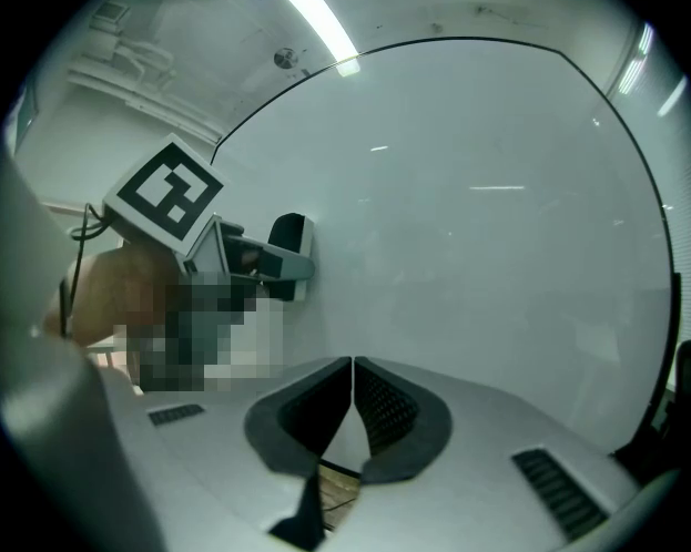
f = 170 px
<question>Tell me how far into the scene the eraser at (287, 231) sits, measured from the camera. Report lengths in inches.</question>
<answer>7.9 inches</answer>
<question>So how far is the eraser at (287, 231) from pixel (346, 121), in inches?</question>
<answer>8.2 inches</answer>
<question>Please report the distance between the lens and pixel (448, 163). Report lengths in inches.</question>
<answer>6.0 inches</answer>
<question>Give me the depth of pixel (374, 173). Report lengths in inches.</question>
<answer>7.5 inches</answer>
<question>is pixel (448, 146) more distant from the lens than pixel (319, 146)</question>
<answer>No</answer>
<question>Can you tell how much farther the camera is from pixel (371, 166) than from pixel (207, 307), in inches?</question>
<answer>3.5 inches</answer>
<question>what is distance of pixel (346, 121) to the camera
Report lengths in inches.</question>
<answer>8.5 inches</answer>
